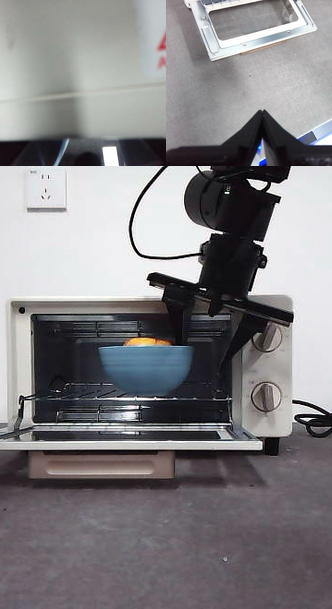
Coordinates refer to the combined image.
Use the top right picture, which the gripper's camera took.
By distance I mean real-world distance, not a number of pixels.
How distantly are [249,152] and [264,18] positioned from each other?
1.448 feet

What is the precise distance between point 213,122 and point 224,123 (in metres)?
0.024

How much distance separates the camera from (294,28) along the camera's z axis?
1.315ft

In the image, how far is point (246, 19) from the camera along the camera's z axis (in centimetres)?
44.7

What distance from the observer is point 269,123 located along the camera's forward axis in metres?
0.103

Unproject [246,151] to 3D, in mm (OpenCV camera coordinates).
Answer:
(-1, 31, 71)

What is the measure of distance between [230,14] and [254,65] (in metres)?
0.163

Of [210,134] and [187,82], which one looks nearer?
[210,134]

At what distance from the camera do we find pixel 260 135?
0.110 metres

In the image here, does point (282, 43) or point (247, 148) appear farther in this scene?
point (282, 43)

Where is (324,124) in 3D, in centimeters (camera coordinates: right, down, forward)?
(18.7, 10.3, 37.5)

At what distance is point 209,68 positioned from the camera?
0.390 meters

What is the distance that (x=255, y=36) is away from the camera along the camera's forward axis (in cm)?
38.2

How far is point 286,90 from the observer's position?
393 mm

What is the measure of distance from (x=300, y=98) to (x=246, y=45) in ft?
0.619

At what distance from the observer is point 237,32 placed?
0.431 meters

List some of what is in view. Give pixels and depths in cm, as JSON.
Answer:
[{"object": "table", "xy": [294, 86], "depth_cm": 39.8}, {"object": "door", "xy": [262, 37], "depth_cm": 38.2}]

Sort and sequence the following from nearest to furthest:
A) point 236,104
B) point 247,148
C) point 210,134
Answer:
point 247,148 < point 210,134 < point 236,104
